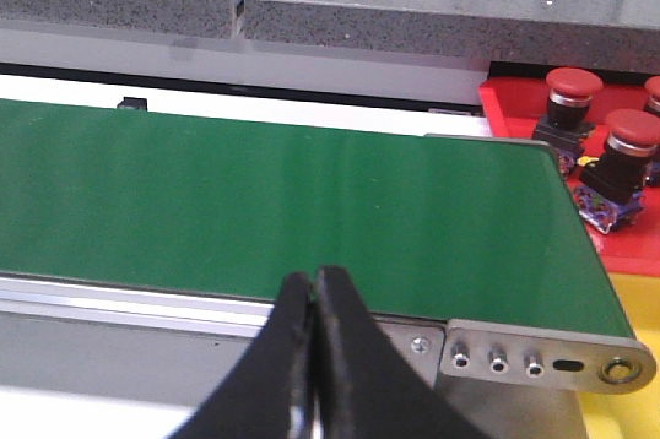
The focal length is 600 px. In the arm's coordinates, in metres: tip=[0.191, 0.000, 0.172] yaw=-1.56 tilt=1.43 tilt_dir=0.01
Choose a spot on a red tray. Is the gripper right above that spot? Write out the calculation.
Red tray: pixel (653, 247)
Where the gripper would land: below the image
Offset right in the image ≈ 0.221 m
Offset up in the image ≈ 0.231 m
Image right, in the arm's axes = (cos(yaw), sin(yaw)) = (cos(-1.56), sin(-1.56)) = (0.011, -1.000)
Image up, in the arm's axes = (-sin(yaw), cos(yaw)) = (1.000, 0.011)
Move = offset right × image right + offset up × image up = 0.221 × (0.011, -1.000) + 0.231 × (1.000, 0.011) = (0.233, -0.218) m
New position = tip + move = (0.191, 0.000) + (0.233, -0.218) = (0.424, -0.218) m
Distance to move = √(0.233² + (-0.218)²) = 0.319 m
Lined up (within 0.02 m)? 0.319 ≥ 0.02, so no
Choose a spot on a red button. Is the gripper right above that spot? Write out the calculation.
Red button: pixel (639, 129)
Where the gripper would land: below the image
Offset right in the image ≈ 0.198 m
Offset up in the image ≈ 0.246 m
Image right, in the arm's axes = (cos(yaw), sin(yaw)) = (cos(-1.56), sin(-1.56)) = (0.011, -1.000)
Image up, in the arm's axes = (-sin(yaw), cos(yaw)) = (1.000, 0.011)
Move = offset right × image right + offset up × image up = 0.198 × (0.011, -1.000) + 0.246 × (1.000, 0.011) = (0.248, -0.195) m
New position = tip + move = (0.191, 0.000) + (0.248, -0.195) = (0.439, -0.195) m
Distance to move = √(0.248² + (-0.195)²) = 0.315 m
Lined up (within 0.02 m)? 0.315 ≥ 0.02, so no
